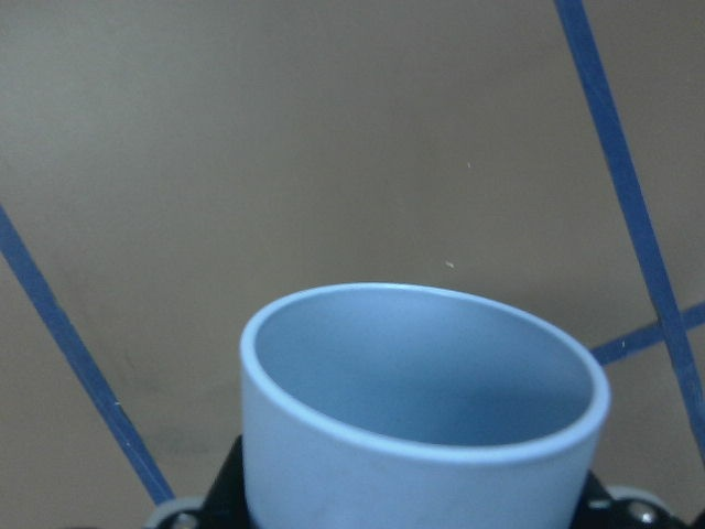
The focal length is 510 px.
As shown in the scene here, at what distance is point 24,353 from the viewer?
0.213 meters

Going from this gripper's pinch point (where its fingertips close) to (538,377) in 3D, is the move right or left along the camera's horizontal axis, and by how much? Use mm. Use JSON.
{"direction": "right", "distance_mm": 38}

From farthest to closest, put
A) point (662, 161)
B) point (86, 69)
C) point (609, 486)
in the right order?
point (609, 486) > point (662, 161) > point (86, 69)

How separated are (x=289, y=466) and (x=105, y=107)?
16.5cm

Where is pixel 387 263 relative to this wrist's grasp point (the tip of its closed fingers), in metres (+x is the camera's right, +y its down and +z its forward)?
(0.002, -0.059, 0.056)

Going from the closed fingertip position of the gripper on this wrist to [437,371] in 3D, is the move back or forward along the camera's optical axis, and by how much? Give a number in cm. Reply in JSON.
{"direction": "back", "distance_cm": 2.4}

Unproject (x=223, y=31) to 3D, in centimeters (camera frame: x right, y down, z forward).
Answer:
(-4.9, -8.9, 19.3)

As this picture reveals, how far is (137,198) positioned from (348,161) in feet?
0.281

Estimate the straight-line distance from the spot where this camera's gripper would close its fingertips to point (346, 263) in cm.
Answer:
8.2

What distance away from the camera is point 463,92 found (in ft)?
0.668

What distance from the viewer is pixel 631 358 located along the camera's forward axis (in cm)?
23.3

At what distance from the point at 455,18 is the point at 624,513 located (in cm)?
17.5

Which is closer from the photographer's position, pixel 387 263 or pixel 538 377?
pixel 538 377

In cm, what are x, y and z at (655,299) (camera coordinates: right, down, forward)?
(13.5, 1.5, 22.8)

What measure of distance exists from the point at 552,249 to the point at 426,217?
2.24 inches

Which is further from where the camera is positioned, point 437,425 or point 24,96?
point 24,96

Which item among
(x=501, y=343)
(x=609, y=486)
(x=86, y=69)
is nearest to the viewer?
(x=501, y=343)

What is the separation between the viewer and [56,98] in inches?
7.63

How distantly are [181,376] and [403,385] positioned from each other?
12.2 centimetres

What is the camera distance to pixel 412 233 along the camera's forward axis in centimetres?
21.4

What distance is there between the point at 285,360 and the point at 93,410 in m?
0.138

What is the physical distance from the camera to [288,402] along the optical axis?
0.095 m

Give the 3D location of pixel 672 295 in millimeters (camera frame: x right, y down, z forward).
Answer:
(143, 13, 228)

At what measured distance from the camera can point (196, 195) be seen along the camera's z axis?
20.5 cm

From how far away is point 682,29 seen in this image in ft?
0.671

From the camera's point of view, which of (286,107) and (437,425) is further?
(286,107)

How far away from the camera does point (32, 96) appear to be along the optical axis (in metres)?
0.193
